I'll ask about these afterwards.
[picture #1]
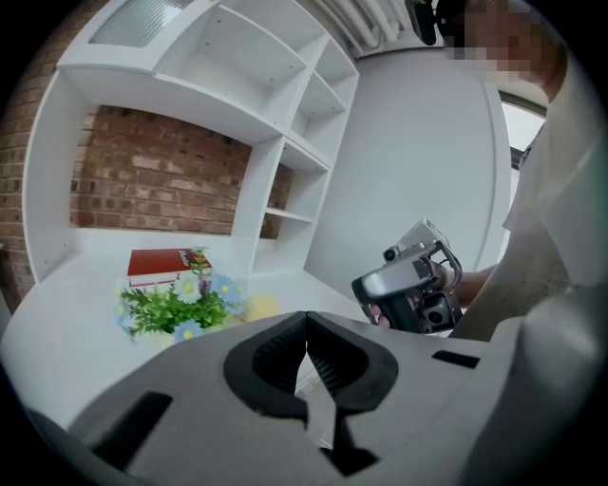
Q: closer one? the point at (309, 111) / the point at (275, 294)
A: point at (275, 294)
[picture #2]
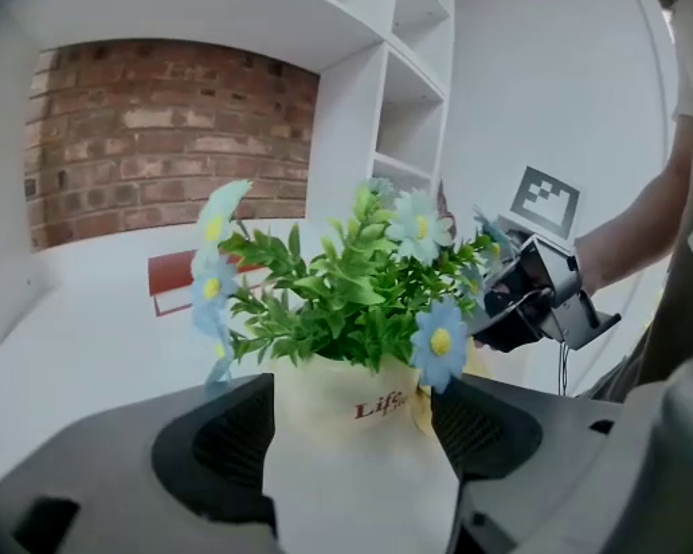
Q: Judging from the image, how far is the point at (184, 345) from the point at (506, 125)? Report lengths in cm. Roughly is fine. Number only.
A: 110
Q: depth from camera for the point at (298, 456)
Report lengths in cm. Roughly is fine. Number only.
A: 12
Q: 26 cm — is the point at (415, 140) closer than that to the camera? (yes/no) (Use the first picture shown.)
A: No.
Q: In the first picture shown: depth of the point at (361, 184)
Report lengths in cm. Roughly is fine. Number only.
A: 83
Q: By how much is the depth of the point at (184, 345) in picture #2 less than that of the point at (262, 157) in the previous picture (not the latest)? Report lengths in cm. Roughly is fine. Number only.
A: 29
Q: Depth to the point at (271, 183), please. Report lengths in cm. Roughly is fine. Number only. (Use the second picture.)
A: 55
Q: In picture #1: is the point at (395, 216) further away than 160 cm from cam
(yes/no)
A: No.
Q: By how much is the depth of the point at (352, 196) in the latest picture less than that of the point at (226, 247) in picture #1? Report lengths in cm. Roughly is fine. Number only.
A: 21
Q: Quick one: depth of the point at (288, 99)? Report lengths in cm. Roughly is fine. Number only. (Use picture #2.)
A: 47
